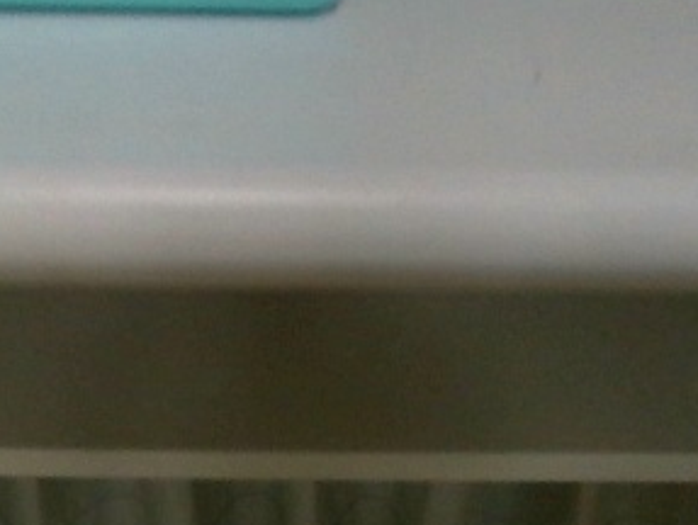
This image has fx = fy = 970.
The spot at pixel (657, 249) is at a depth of 23.5 centimetres.
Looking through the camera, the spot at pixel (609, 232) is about 23.2 centimetres away.
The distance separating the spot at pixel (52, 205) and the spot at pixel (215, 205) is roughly 3.7 centimetres.
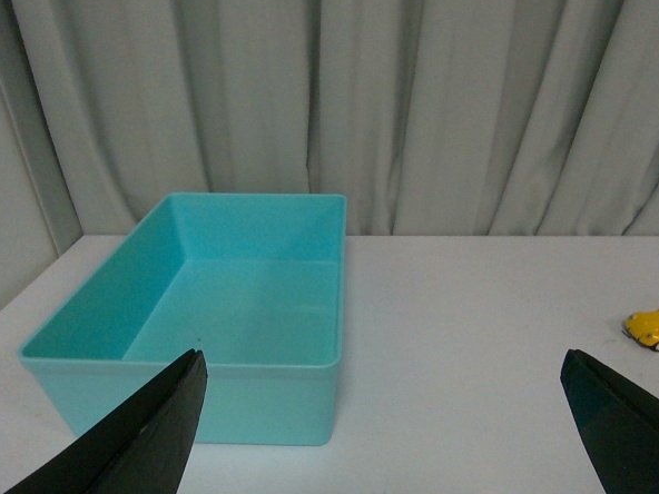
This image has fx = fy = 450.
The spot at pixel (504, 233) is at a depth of 66.8 centimetres.
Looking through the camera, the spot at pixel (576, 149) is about 59.6 centimetres away.
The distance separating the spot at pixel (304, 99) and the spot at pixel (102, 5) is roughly 25.3 centimetres.
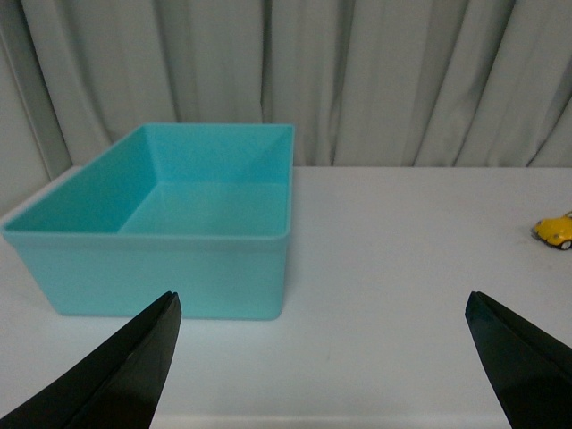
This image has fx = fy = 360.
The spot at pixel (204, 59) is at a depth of 55.3 centimetres.
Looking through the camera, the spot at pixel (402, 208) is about 57.8 centimetres away.
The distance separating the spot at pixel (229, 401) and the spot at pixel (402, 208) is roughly 40.8 centimetres.
